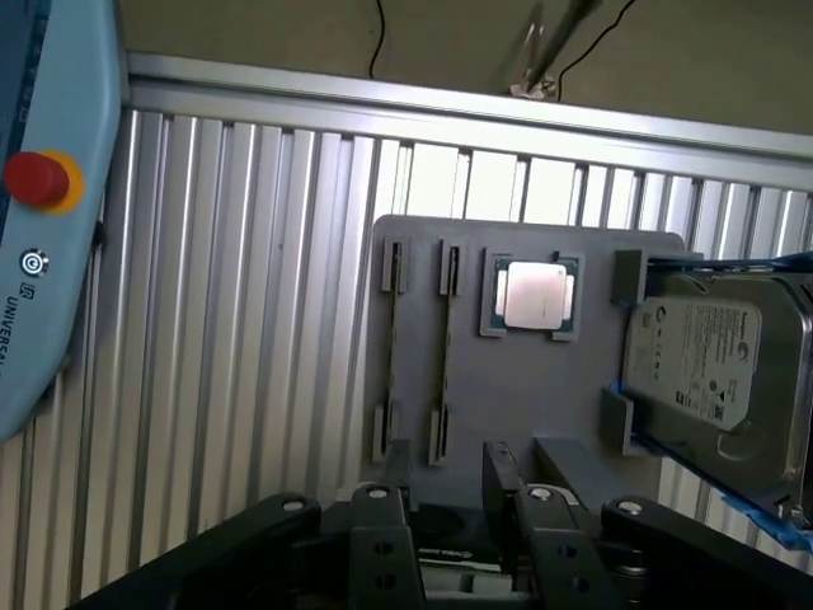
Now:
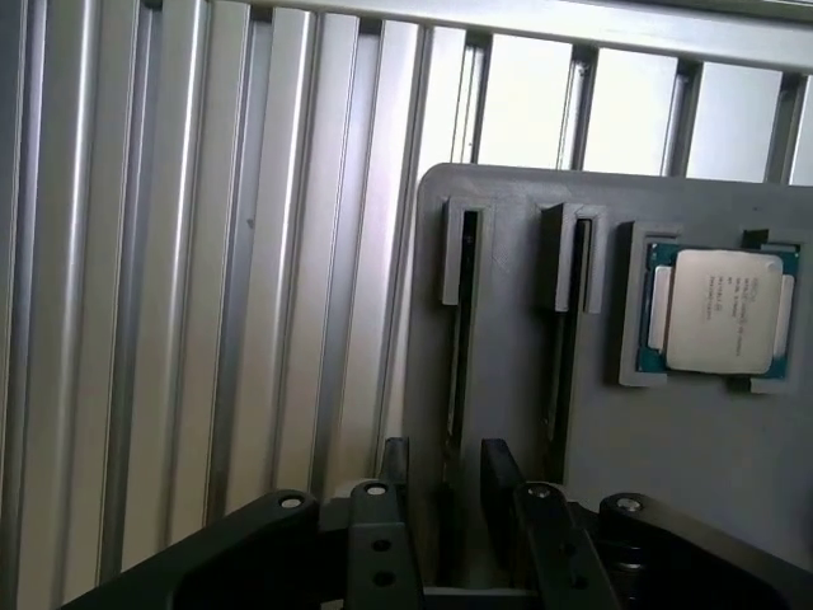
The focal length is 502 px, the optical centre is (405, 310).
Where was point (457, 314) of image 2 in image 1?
[391, 296]
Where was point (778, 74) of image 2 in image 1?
[572, 164]
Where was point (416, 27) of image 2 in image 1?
[372, 140]
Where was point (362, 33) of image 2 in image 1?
[343, 144]
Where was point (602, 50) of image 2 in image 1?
[475, 151]
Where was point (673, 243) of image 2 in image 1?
[509, 258]
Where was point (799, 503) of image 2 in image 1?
[590, 403]
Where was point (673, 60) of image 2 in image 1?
[514, 157]
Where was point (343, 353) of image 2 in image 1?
[333, 321]
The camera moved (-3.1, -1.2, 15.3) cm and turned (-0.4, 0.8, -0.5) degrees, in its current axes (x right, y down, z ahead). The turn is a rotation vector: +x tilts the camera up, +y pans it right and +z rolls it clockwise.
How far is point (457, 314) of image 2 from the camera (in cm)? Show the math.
Same point in image 1: (391, 296)
Lens distortion: small
With the camera's turn undone = (391, 296) rotated by (0.4, -0.8, 0.5) degrees = (384, 292)
Shift in x = 384 − 457 = -73 px
Pixels from centre = 384 − 405 = -21 px
Depth = (focal length × move right − pixels from centre × move ahead) / shift = (502 × (-3.1) − (-21) × 15.3) / (-73) = (-1556.2 − (-321.3)) / (-73) = -1234.9 / (-73) = 16.9 cm
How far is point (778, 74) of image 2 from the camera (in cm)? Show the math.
Same point in image 1: (572, 164)
Lens distortion: small
With the camera's turn undone = (572, 164) rotated by (0.4, -0.8, 0.5) degrees = (566, 162)
Shift in x = 566 − 778 = -212 px
Pixels from centre = 566 − 405 = 161 px
Depth = (focal length × move right − pixels from centre × move ahead) / shift = (502 × (-3.1) − 161 × 15.3) / (-212) = (-1556.2 − 2463.3) / (-212) = -4019.5 / (-212) = 19.0 cm
